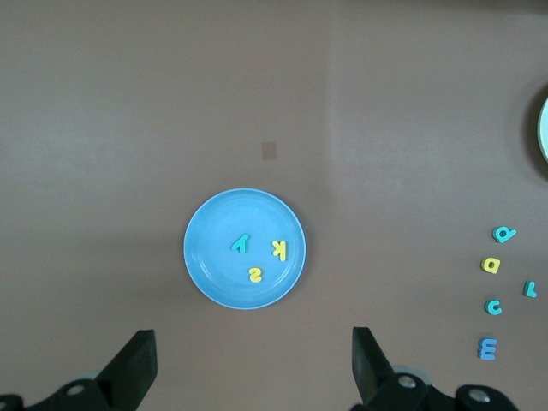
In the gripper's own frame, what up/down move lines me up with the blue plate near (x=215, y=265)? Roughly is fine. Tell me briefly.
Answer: It's 0.07 m down in the gripper's frame.
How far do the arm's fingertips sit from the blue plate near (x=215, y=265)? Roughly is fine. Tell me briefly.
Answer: approx 0.41 m
